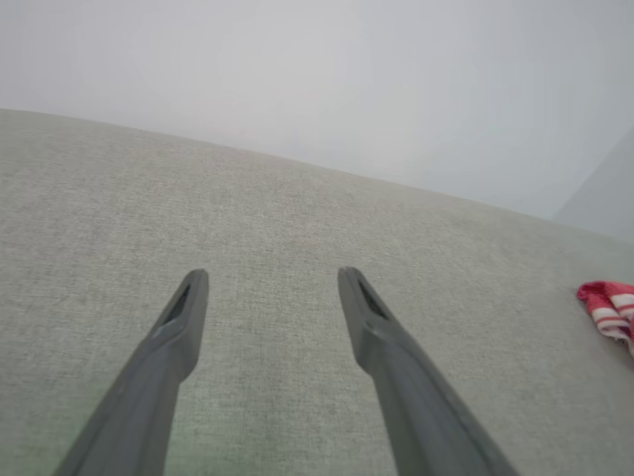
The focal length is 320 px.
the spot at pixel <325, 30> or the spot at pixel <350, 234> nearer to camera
The spot at pixel <350, 234>.
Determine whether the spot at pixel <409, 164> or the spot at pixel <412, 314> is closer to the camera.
The spot at pixel <412, 314>.
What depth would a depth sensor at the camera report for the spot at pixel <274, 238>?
9.0 inches.
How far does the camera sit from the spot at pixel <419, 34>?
18.6 inches.
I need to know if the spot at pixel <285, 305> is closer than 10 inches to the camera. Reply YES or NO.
YES.
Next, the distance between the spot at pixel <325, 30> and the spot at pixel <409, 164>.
10.4 inches.
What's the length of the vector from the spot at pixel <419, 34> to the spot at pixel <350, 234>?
14.6 inches.
